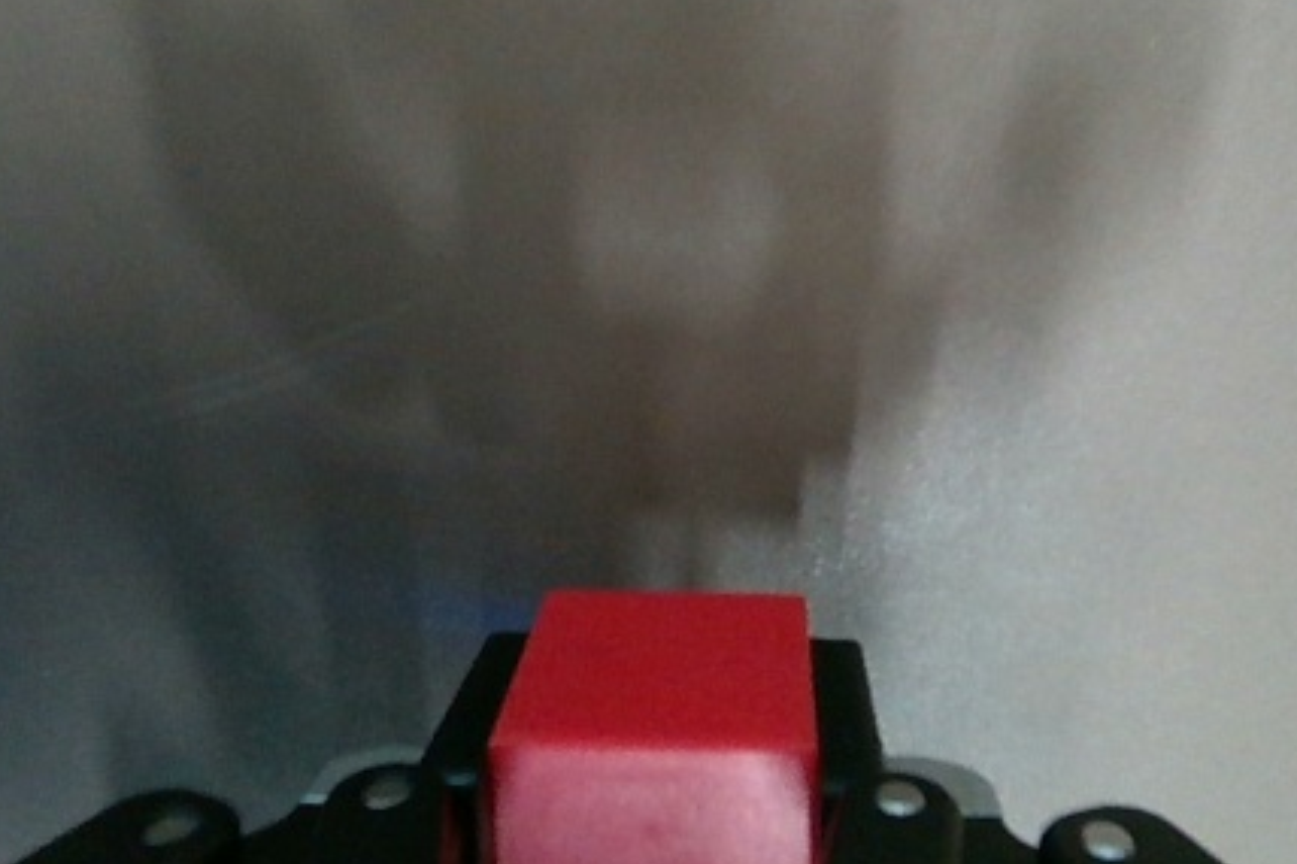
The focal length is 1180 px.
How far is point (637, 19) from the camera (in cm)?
15.6
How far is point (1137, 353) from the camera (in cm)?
17.1
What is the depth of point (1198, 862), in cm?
10.6
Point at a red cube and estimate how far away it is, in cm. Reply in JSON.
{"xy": [656, 817], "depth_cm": 11.2}
